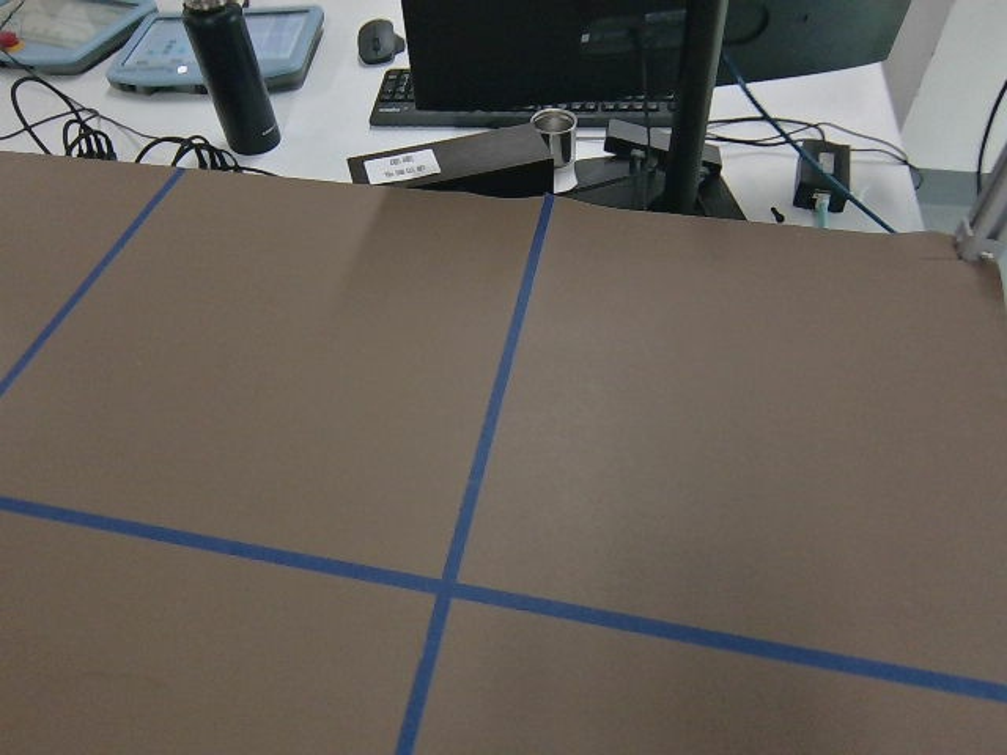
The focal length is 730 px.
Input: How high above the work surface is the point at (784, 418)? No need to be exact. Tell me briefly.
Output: Its height is 0 cm.
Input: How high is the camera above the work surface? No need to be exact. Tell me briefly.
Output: It's 45 cm up.
